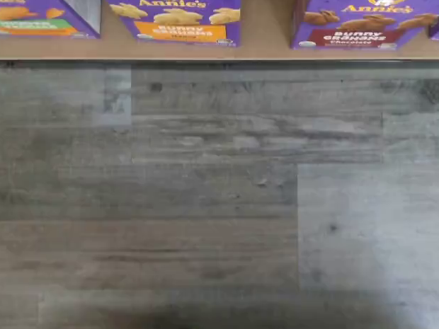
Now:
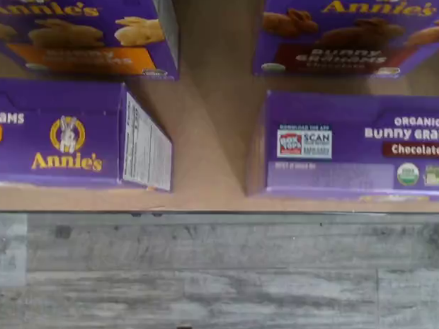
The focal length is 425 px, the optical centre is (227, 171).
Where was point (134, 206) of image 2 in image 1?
[212, 56]
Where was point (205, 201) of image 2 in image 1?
[262, 52]
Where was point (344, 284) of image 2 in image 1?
[357, 123]
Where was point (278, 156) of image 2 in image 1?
out of view
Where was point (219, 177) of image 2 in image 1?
[271, 35]
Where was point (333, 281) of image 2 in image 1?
[349, 121]
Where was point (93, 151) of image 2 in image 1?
out of view
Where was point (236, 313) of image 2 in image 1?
[279, 143]
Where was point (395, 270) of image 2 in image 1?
[395, 113]
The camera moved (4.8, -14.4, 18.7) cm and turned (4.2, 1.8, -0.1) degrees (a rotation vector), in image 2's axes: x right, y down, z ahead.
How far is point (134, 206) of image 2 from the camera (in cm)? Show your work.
In image 1: (212, 56)
Lens distortion: small
With the camera's turn undone = (212, 56) rotated by (-4.2, -1.8, 0.1) degrees = (199, 89)
Parallax in y = 89 - 206 = -117 px
Pixels from centre = 89 - 171 = -82 px
Depth = (focal length * move down - pixels from centre * move ahead) / parallax = (425 * (-14.4) - (-82) * 18.7) / (-117) = (-6120 - (-1533.4)) / (-117) = -4586.6 / (-117) = 39.2 cm
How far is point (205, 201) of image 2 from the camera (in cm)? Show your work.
In image 1: (262, 52)
Lens distortion: small
With the camera's turn undone = (262, 52) rotated by (-4.2, -1.8, 0.1) degrees = (248, 85)
Parallax in y = 85 - 201 = -116 px
Pixels from centre = 85 - 171 = -86 px
Depth = (focal length * move down - pixels from centre * move ahead) / parallax = (425 * (-14.4) - (-86) * 18.7) / (-116) = (-6120 - (-1608.2)) / (-116) = -4511.8 / (-116) = 38.9 cm
